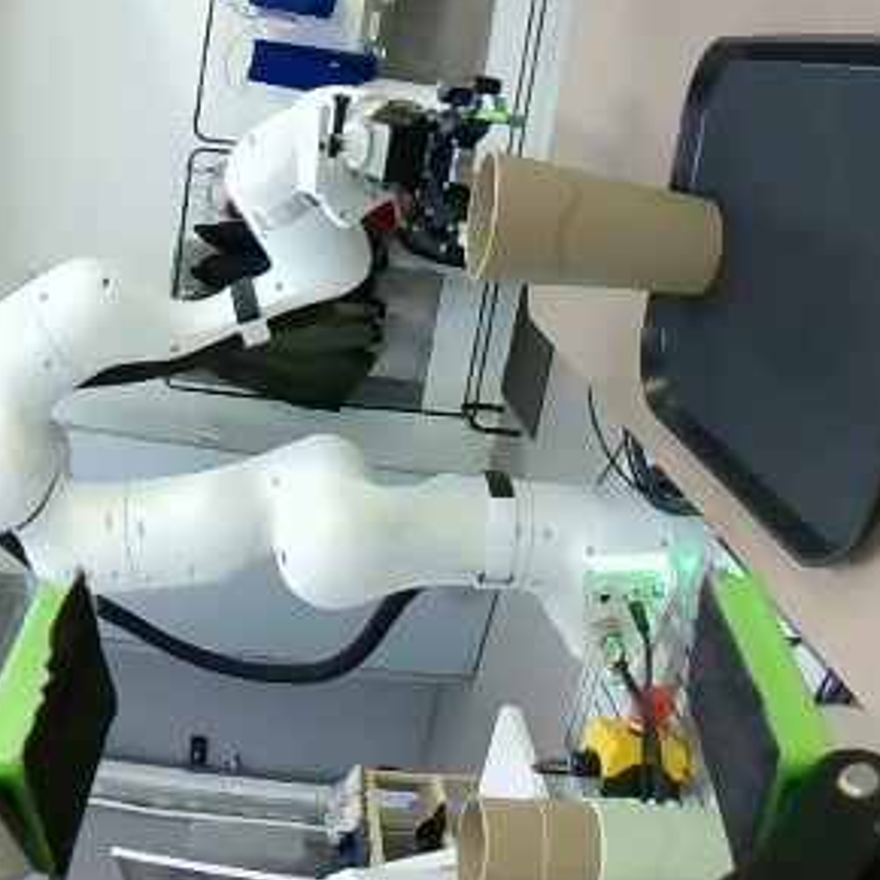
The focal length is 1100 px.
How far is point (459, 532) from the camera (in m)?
1.006
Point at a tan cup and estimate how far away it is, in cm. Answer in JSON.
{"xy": [550, 226], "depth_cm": 66.9}
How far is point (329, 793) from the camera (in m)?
4.712
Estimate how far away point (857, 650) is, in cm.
47.4
